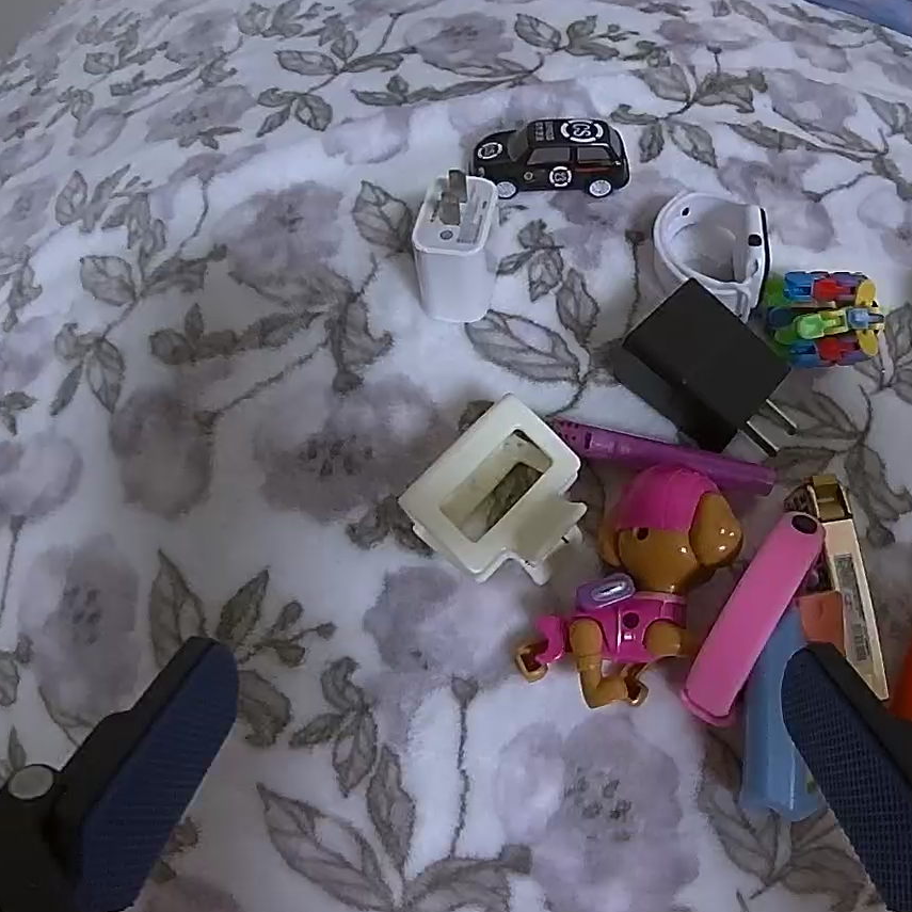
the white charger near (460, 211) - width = 3cm
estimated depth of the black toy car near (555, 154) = 27cm
